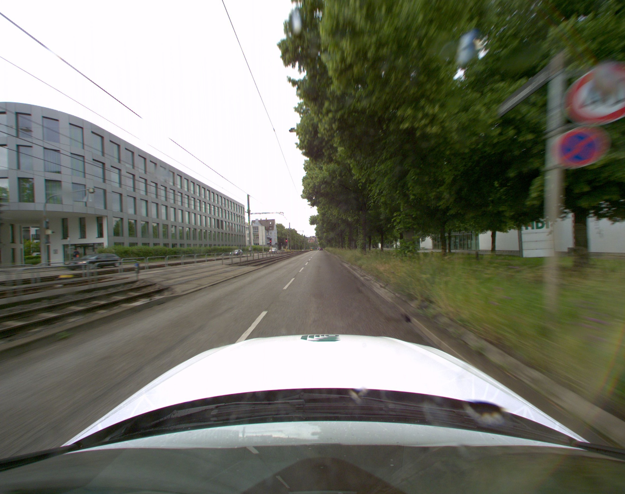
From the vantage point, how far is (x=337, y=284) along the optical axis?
8968 millimetres

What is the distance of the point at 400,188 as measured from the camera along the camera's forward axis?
28.9ft

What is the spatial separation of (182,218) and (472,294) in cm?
5521

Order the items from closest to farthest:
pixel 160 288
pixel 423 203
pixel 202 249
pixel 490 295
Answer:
pixel 490 295, pixel 160 288, pixel 423 203, pixel 202 249

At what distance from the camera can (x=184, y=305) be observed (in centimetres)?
616

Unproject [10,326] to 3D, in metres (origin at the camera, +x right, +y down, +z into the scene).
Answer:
(-5.81, 1.51, 4.43)

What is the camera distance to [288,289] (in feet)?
26.5

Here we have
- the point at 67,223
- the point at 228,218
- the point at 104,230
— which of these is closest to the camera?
the point at 104,230

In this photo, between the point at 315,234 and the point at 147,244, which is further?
the point at 315,234

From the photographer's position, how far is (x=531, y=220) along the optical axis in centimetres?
1230

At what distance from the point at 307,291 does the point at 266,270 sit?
846 centimetres

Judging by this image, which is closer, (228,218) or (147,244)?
(147,244)

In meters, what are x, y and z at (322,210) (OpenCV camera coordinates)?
(0.71, -4.52, 30.61)

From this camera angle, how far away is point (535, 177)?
6307mm

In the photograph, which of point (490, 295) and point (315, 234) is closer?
point (490, 295)

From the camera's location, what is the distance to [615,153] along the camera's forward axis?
6.00m

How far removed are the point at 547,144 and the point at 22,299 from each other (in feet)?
39.5

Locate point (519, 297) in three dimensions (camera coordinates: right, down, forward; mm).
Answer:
(2490, 628, 2871)

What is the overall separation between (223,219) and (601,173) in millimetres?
72406

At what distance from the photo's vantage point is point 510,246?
36.8 m

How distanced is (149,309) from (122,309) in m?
0.56

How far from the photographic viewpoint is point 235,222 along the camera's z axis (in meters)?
79.0

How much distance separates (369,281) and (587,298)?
629cm
